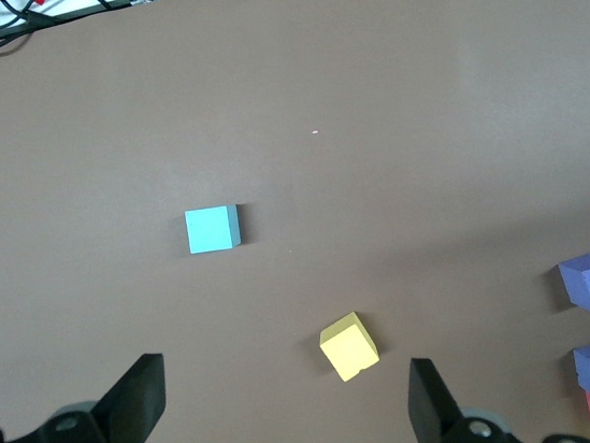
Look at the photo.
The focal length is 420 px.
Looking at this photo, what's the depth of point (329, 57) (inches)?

24.0 in.

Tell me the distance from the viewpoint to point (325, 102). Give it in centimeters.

61.5 cm.

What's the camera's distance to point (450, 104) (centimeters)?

59.9 cm.

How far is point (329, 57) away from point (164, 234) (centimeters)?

36.4 cm.

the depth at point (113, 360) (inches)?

26.3 in.

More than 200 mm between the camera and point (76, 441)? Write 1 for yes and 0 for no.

0

